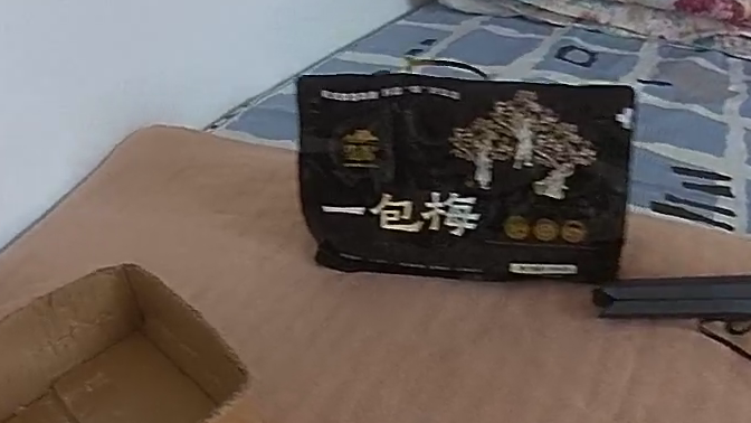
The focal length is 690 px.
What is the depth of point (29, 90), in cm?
53.2
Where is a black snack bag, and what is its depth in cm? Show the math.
Position in the image: (417, 176)
Edges: (299, 167), (626, 186)
Size in the image = √((626 - 299)² + (186 - 167)²) = 328 px
True size ≈ 23.3 cm
Depth = focal length × true size / size in the image = 690 × 23.3 / 328 = 49.0 cm
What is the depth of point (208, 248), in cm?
54.3
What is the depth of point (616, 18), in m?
1.066
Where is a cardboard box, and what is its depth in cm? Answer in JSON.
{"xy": [107, 358], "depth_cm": 42.4}
